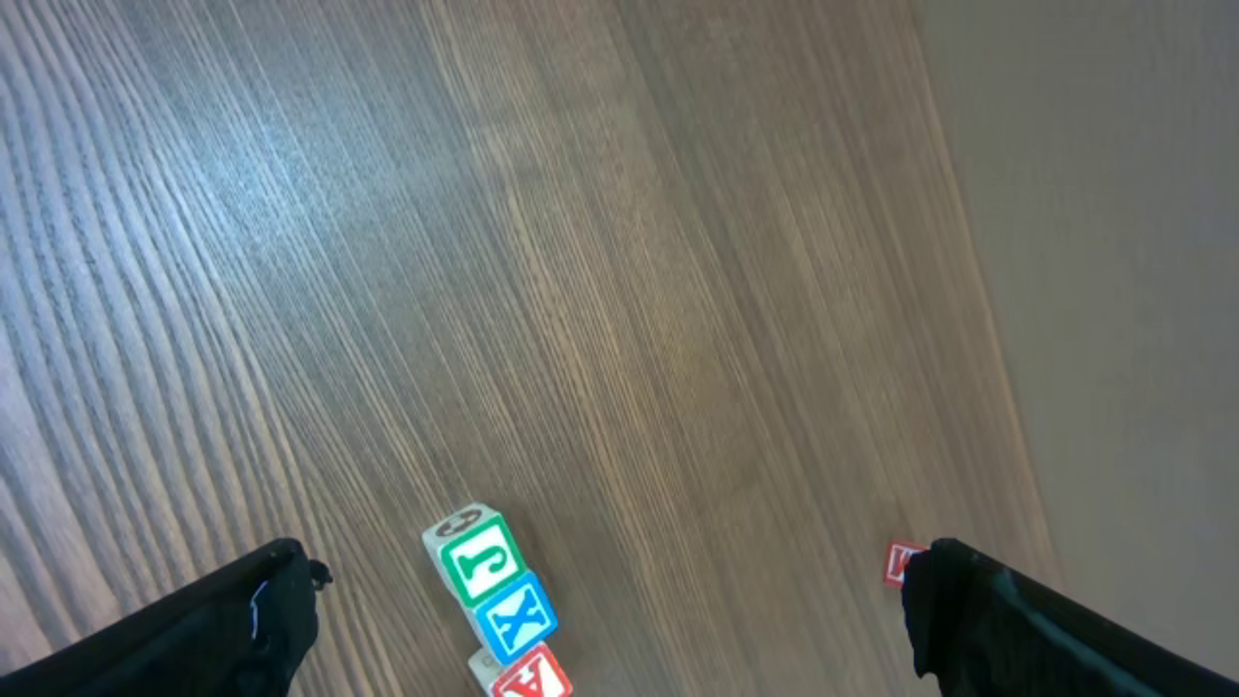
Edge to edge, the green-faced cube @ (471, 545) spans 3 centimetres.
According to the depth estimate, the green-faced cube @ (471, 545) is 26 centimetres from the camera.
